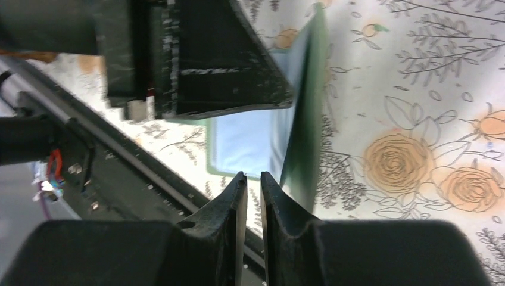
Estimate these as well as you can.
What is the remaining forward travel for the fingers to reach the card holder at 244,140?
0.061 m.
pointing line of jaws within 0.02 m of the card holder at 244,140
No.
